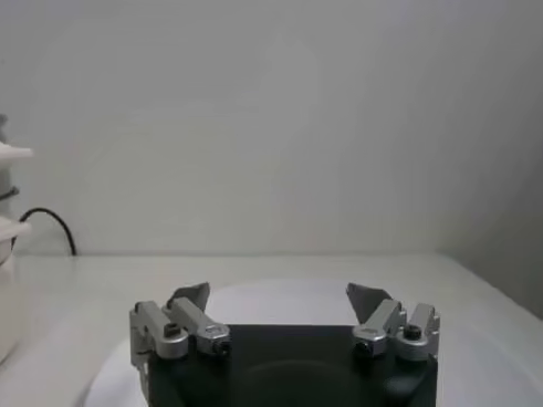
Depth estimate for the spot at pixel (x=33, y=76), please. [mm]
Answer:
~576 millimeters.
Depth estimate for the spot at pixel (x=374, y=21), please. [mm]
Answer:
~554 millimeters.
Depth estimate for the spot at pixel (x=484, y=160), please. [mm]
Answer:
~592 millimeters.
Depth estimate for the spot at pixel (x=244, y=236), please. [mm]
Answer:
~616 millimeters.
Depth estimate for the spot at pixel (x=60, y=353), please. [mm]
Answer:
~330 millimeters.
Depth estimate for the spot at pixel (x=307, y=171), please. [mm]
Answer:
~596 millimeters.
